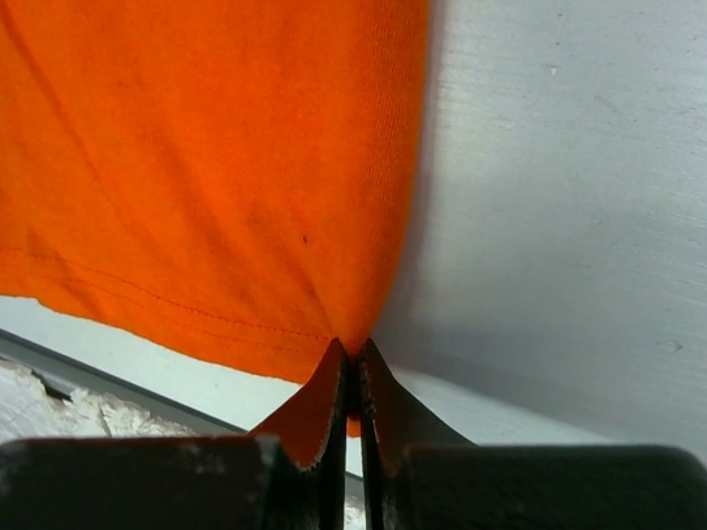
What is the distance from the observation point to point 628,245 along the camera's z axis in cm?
10.4

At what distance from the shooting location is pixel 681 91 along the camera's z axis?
0.286 ft

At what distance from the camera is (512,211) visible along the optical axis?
111mm

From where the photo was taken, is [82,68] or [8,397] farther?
[8,397]

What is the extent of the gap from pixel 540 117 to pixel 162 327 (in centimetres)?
14.2

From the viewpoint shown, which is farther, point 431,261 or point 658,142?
point 431,261

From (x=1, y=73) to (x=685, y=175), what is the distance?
0.180m

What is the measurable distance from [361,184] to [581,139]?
0.047 metres

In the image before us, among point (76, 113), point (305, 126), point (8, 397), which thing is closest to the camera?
point (305, 126)

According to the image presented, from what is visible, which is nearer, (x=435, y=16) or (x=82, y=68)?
(x=435, y=16)

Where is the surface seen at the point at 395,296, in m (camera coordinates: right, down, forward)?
(0.011, 0.008, 0.137)

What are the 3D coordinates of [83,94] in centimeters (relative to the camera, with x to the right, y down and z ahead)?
(-7.4, -4.7, 14.2)

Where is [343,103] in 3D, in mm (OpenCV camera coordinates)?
(-2, -34, 110)

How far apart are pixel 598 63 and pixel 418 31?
0.033 metres

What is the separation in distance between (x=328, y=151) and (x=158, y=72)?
0.159 ft

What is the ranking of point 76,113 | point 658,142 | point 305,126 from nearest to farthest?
1. point 658,142
2. point 305,126
3. point 76,113

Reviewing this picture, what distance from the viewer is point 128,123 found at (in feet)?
0.458

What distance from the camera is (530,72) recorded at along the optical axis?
9.6 cm

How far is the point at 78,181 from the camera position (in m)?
0.164

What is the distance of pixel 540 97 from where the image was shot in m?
0.097

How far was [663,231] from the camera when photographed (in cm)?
10.0

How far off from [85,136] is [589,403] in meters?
0.158

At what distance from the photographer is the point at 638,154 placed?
0.311 feet
